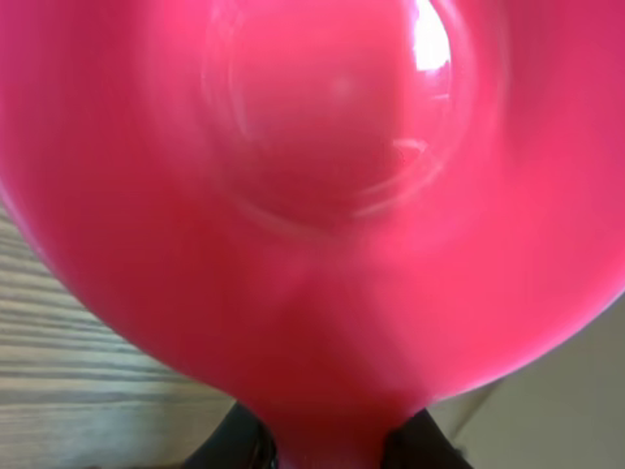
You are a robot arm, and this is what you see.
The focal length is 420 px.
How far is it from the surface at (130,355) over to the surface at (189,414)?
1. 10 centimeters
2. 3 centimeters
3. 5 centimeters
1
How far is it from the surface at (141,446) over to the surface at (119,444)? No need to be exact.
2 centimeters
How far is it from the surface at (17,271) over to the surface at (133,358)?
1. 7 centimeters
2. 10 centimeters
2
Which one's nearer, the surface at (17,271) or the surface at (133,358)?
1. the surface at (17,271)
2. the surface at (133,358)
1
